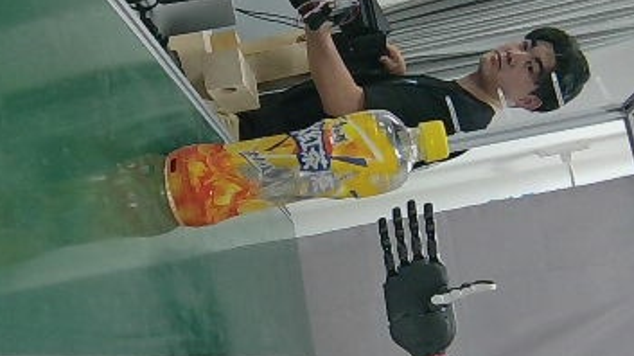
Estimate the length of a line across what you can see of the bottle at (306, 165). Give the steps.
Actual size ~ 6.0 cm
Edge pixels: (300, 130), (312, 197)
Size in pixels = sqrt((312 - 300)**2 + (197 - 130)**2) = 68 px
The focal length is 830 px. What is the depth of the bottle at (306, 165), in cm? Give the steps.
Depth = focal length * actual size / size in pixels = 830 * 6.0 / 68 = 73.2 cm
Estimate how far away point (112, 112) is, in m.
0.534
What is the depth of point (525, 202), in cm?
176.3
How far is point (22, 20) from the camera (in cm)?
40.8
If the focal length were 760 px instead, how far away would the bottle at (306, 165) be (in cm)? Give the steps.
Depth = focal length * actual size / size in pixels = 760 * 6.0 / 68 = 67.1 cm
